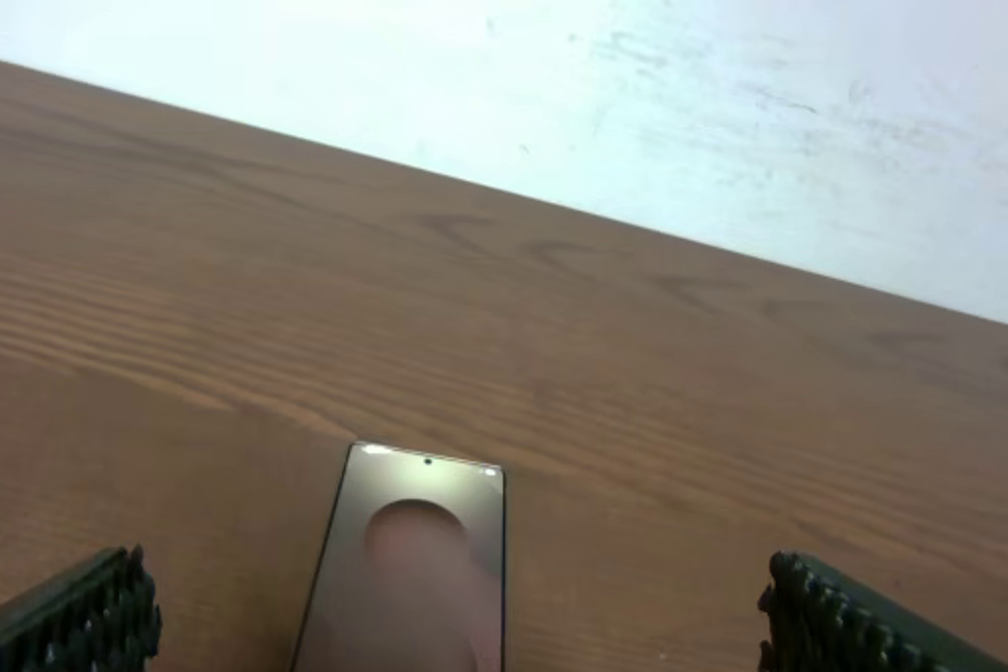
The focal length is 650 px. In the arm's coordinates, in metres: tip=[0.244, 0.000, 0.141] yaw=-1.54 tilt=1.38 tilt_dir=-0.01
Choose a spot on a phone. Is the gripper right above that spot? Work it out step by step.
Phone: pixel (420, 537)
Where the gripper would land: below the image
Offset right in the image: about 0.014 m
Offset up in the image: about 0.126 m
Image right, in the arm's axes = (cos(yaw), sin(yaw)) = (cos(-1.54), sin(-1.54)) = (0.031, -1.000)
Image up, in the arm's axes = (-sin(yaw), cos(yaw)) = (1.000, 0.031)
Move = offset right * image right + offset up * image up = 0.014 * (0.031, -1.000) + 0.126 * (1.000, 0.031) = (0.126, -0.010) m
Target = tip + move = (0.244, 0.000) + (0.126, -0.010) = (0.370, -0.010) m
Distance to move = sqrt(0.126^2 + (-0.010)^2) = 0.126 m
Lined up (within 0.02 m)? 0.126 >= 0.02, so no
